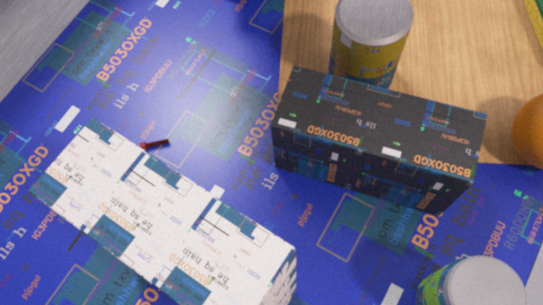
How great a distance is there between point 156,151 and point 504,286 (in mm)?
363

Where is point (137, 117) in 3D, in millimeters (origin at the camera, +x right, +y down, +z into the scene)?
(-158, -41, 536)

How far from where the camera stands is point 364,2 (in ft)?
1.465

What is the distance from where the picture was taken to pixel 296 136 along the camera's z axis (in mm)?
412

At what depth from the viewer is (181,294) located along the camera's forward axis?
0.844 ft

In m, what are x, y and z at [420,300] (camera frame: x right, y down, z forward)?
(0.134, 0.134, 0.417)

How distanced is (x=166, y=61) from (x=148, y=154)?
300mm

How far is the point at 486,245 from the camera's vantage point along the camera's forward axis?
1.502 ft

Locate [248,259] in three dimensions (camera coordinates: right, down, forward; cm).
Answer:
(-1.3, 6.2, 26.4)

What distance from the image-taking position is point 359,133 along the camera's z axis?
0.401 meters

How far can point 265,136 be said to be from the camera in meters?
0.518

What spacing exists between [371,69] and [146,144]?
0.257m

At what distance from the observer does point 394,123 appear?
1.323 ft

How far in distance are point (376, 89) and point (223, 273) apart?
235 millimetres

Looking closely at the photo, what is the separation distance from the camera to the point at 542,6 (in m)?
0.537

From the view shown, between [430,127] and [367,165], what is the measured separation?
6.2 centimetres

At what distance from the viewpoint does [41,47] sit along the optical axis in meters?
0.658
